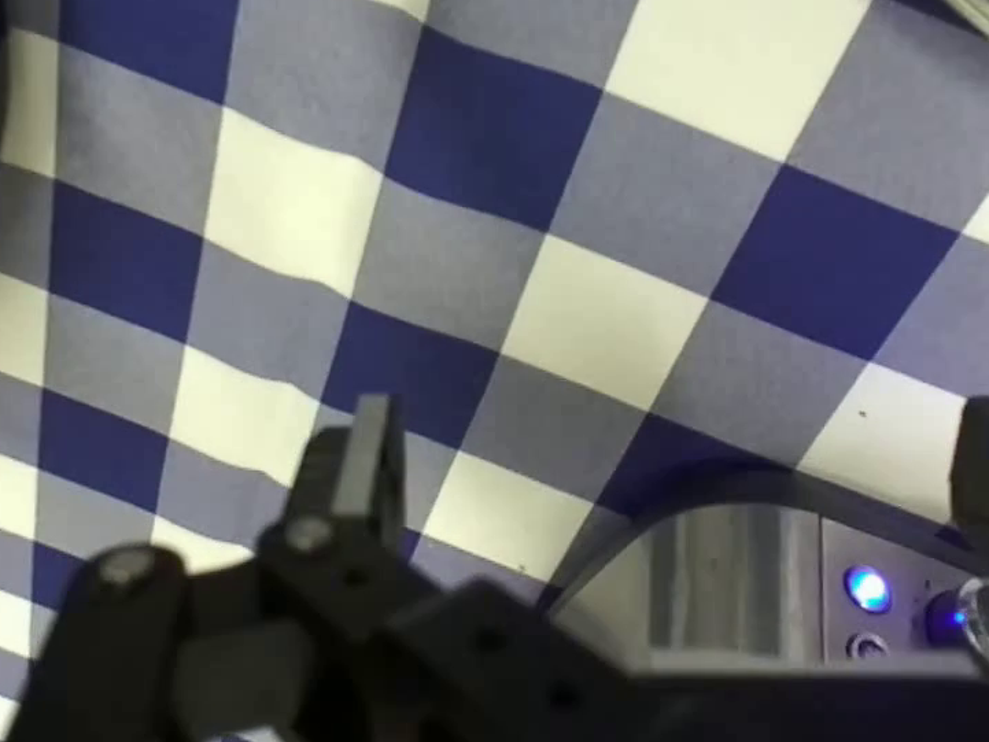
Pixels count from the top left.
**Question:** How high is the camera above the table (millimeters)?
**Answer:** 215

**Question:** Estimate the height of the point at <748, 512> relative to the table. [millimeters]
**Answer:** 23

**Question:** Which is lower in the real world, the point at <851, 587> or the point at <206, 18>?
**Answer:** point at <206, 18>

